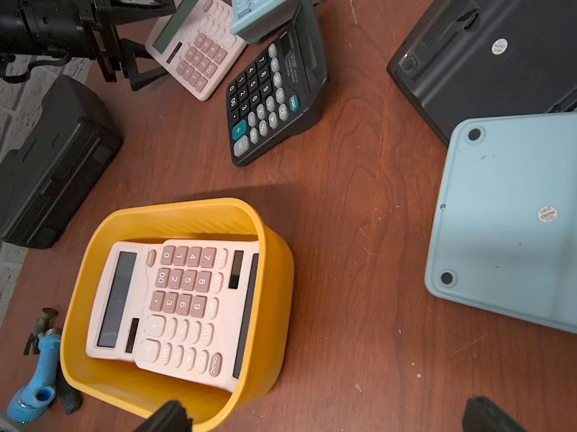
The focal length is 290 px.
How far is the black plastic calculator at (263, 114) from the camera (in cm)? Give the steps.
Actual size ~ 14.0 cm
Edges: (231, 153), (324, 43)
Size in pixels = sqrt((324 - 231)**2 + (153 - 43)**2) = 144 px
Depth = focal length * actual size / size in pixels = 290 * 14.0 / 144 = 28.2 cm
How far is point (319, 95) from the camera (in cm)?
26.7
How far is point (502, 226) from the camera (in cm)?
17.9
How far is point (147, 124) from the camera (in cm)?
44.6
